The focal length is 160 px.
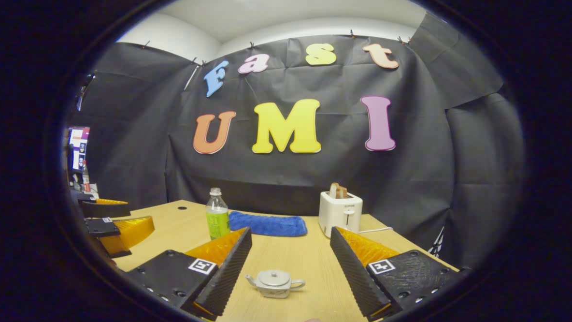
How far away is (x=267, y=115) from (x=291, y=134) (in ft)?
0.617

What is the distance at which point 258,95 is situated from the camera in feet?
2.748

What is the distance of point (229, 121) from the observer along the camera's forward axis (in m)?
0.861

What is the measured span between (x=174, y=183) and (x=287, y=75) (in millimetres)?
1149

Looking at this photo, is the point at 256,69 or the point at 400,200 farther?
the point at 256,69

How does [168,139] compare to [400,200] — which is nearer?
[400,200]

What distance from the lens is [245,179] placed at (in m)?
0.777

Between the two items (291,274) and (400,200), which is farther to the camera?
(400,200)

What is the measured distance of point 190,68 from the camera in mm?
1025

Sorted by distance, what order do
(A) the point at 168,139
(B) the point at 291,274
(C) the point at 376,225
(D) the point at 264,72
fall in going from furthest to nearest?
(A) the point at 168,139 → (D) the point at 264,72 → (C) the point at 376,225 → (B) the point at 291,274

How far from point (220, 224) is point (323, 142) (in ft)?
1.912

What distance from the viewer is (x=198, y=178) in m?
0.850

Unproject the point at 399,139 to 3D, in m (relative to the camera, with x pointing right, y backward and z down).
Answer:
(0.544, -0.584, -0.122)

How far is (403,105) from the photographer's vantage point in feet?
1.894

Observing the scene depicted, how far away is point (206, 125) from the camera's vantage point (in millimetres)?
899

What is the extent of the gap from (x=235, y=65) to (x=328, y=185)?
1.177m

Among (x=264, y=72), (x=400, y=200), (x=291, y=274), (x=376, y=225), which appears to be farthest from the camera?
(x=264, y=72)

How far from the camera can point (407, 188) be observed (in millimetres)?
572

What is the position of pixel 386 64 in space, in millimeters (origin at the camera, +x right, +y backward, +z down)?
(612, -613, -690)

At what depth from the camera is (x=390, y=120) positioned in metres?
0.593

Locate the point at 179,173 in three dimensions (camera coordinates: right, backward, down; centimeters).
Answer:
(-75.5, -90.2, 10.1)

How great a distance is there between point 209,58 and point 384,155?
70.79 inches

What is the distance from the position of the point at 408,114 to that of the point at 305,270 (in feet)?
2.856
